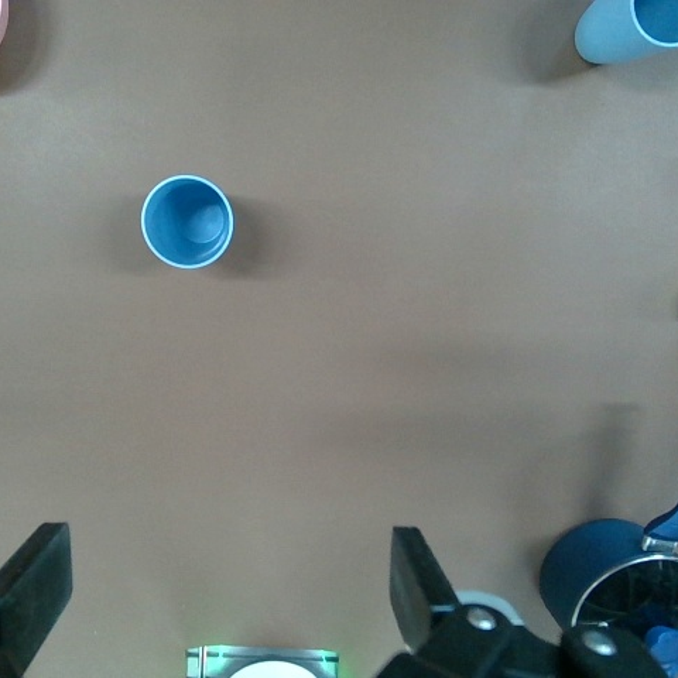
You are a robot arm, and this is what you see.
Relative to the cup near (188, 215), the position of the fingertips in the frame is lower.
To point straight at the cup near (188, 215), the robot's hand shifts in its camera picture up.
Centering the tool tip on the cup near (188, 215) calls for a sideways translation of 7 cm to the left.
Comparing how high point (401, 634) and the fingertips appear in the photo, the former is lower.
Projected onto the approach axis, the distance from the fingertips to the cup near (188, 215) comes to 42 cm.
